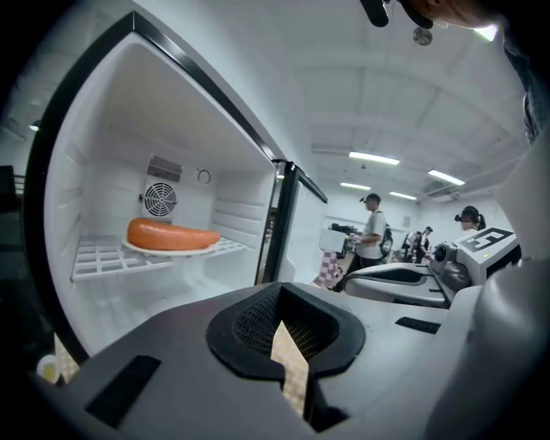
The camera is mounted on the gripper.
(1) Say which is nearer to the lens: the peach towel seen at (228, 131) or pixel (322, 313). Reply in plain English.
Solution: There isn't a peach towel in this view.
